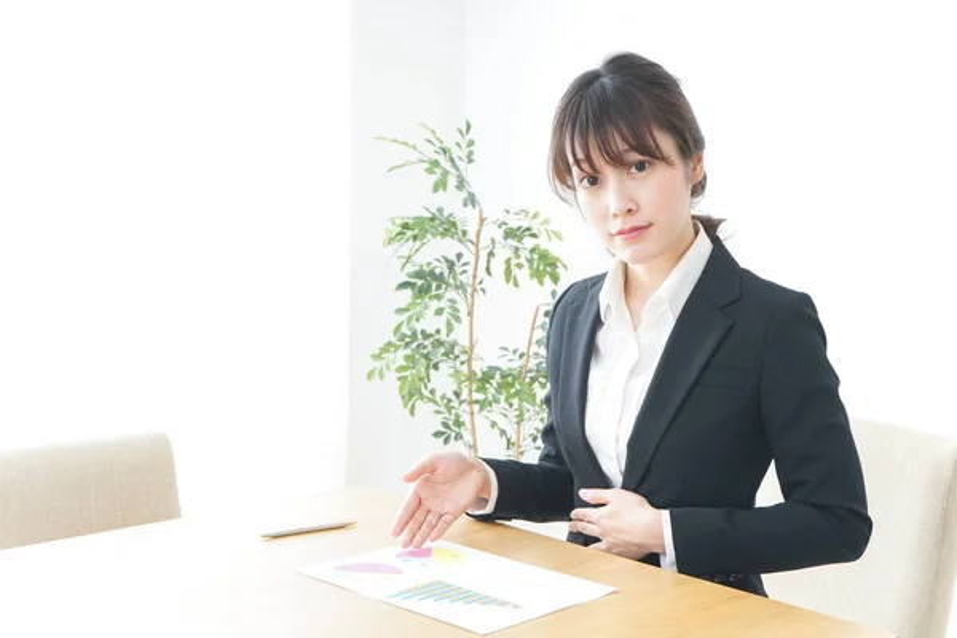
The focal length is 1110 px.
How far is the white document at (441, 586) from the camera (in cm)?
134.1
